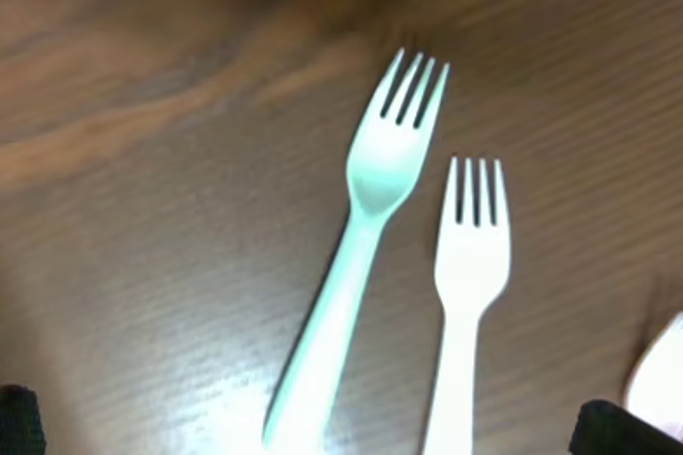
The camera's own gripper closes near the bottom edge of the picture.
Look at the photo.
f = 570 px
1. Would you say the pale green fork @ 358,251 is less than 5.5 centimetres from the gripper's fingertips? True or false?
false
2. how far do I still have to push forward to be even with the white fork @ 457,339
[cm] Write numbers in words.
ten centimetres
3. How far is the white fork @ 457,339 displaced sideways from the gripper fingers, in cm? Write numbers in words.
right six centimetres
